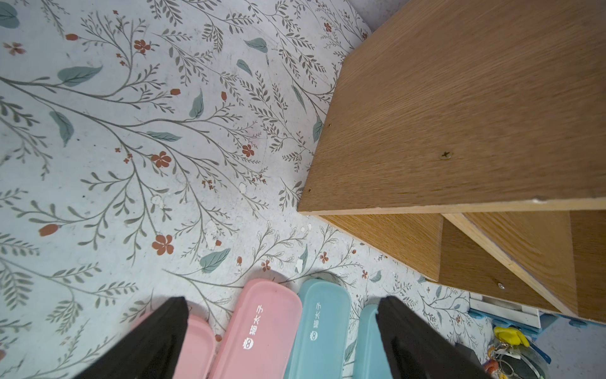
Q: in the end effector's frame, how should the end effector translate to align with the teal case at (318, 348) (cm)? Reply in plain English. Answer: Adjust 3.4 centimetres right and 17.5 centimetres down.
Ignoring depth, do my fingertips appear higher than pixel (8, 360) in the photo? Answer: Yes.
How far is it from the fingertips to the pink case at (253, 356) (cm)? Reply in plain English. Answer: About 15.6 centimetres straight-line.
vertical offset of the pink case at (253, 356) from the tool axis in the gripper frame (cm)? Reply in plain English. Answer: Move 14.3 centimetres down.
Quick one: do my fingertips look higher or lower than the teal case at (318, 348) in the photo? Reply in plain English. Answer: The fingertips are higher in the photo.
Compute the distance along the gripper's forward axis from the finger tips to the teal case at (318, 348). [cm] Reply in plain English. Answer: That'd be 7.6 centimetres.
